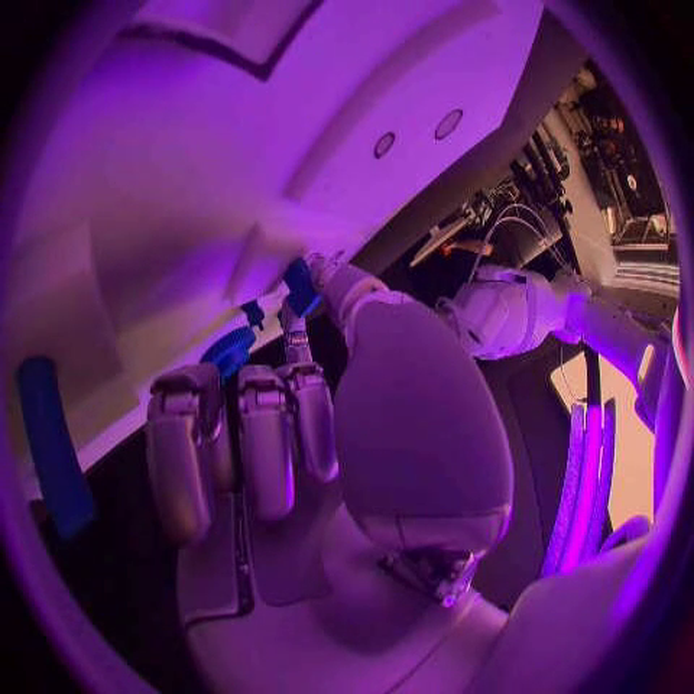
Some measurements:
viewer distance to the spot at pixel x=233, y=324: 150mm
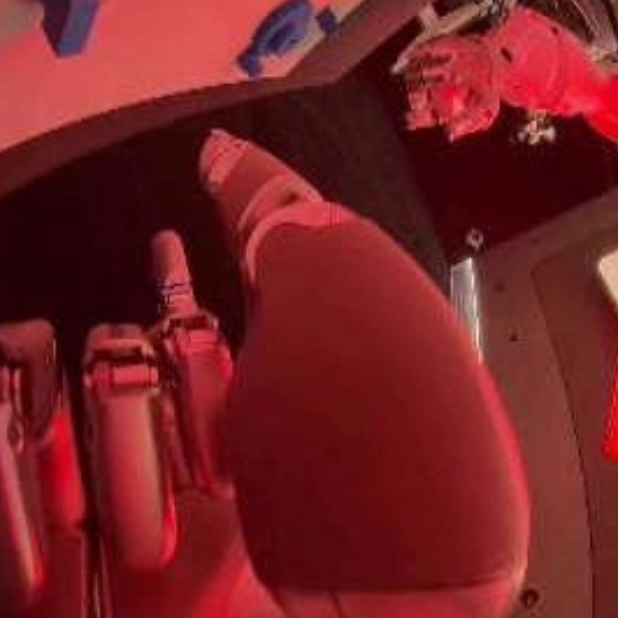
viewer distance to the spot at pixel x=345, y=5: 296mm
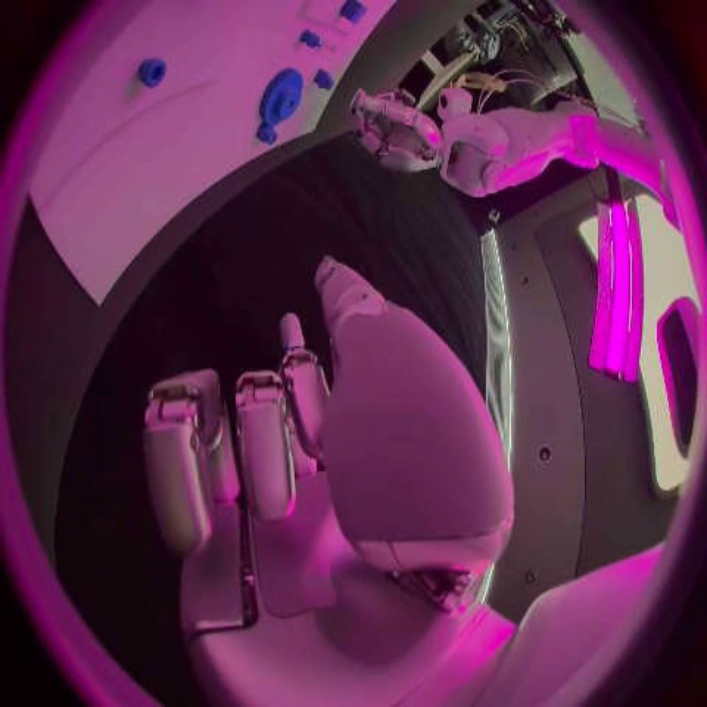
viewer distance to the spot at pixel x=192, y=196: 147mm
